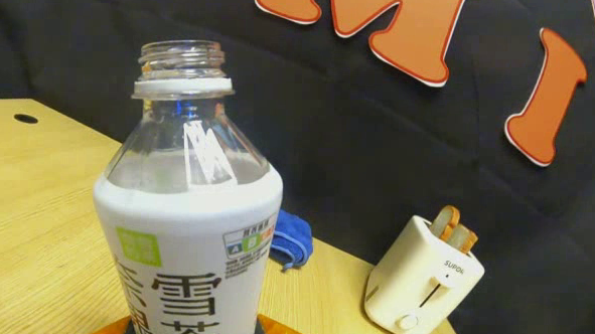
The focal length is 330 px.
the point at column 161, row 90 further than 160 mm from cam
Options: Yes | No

No

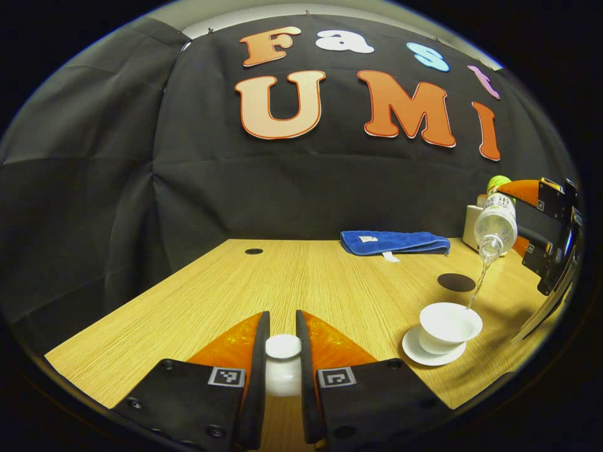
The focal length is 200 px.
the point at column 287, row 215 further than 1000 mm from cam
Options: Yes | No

No

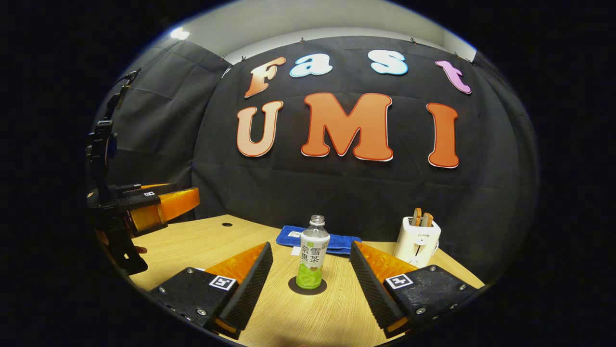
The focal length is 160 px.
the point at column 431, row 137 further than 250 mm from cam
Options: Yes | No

Yes

